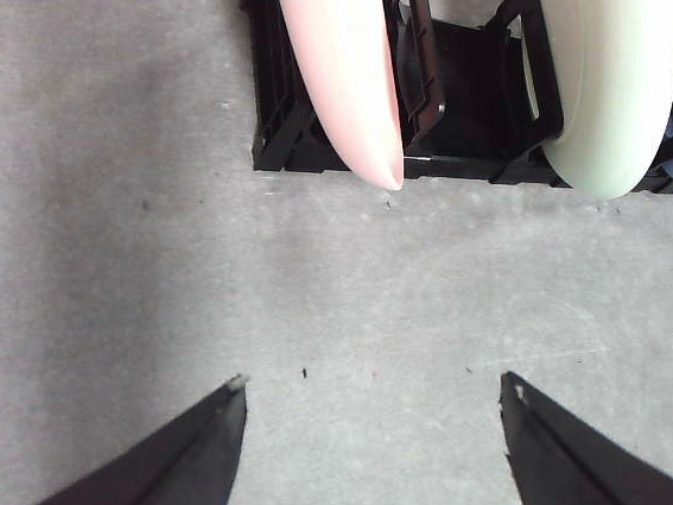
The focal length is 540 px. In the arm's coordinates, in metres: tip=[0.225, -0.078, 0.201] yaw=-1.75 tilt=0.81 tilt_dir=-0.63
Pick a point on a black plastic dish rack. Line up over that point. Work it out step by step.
Black plastic dish rack: pixel (469, 124)
Going straight down, the gripper lands at: (232, 433)
Gap right in the image ≈ 0.143 m
Gap up in the image ≈ 0.210 m
Image right, in the arm's axes = (cos(yaw), sin(yaw)) = (cos(-1.75), sin(-1.75)) = (-0.178, -0.984)
Image up, in the arm's axes = (-sin(yaw), cos(yaw)) = (0.984, -0.178)
Move = gap right × image right + gap up × image up = 0.143 × (-0.178, -0.984) + 0.210 × (0.984, -0.178) = (0.181, -0.178) m
Goal = tip + move = (0.225, -0.078) + (0.181, -0.178) = (0.406, -0.256) m
Distance to move = √(0.181² + (-0.178)²) = 0.254 m
Already lined up (within 0.02 m)? 0.254 ≥ 0.02, so no
